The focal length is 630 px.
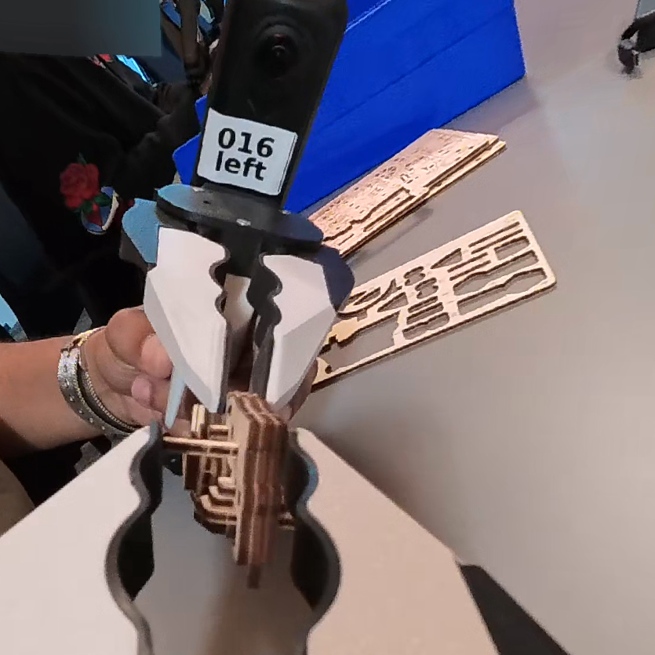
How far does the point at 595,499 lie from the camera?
21.9 centimetres

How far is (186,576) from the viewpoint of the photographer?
277 millimetres

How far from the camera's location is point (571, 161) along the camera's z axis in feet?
1.413

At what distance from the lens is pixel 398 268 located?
42.7 cm

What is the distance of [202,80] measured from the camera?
3.279ft

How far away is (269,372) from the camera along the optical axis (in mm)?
179

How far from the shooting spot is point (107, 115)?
1106 mm

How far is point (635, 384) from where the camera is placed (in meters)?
0.257

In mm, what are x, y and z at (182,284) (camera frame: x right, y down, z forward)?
(-48, -12, 206)

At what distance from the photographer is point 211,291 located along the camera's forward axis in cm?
20.6

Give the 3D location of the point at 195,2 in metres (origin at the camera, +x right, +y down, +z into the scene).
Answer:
(-0.324, -0.705, 1.641)
